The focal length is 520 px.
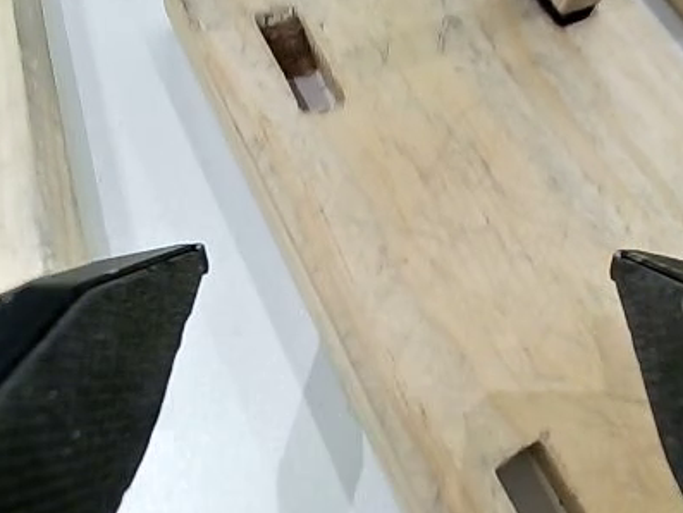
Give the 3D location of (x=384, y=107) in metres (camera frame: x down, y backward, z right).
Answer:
(-0.044, -0.152, 0.013)

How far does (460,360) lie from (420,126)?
6.9cm

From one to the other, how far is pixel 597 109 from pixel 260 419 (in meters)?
0.135

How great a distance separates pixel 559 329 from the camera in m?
0.126

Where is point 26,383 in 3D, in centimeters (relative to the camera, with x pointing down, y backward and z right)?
(1.3, -6.1, -3.3)

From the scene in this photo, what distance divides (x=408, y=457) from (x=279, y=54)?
12.0cm

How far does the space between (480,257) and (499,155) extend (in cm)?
3.3

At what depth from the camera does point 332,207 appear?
0.140m

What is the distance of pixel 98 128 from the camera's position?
0.585ft

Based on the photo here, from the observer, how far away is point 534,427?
11.8 cm

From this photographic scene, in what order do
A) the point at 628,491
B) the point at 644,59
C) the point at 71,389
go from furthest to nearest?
1. the point at 644,59
2. the point at 628,491
3. the point at 71,389

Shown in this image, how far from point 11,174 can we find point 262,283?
67mm

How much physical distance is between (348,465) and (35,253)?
93 mm

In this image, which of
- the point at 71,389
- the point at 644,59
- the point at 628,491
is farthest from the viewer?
the point at 644,59

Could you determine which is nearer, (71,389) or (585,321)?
(71,389)

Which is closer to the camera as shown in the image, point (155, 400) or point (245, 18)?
point (155, 400)

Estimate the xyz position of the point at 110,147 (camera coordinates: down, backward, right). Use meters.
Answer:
(-0.034, -0.176, -0.071)

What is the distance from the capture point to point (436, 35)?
0.530ft

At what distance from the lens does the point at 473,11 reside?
0.165 m

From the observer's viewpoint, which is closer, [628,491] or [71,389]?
[71,389]

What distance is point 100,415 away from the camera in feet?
0.243

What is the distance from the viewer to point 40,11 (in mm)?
184

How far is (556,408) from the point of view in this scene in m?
0.119
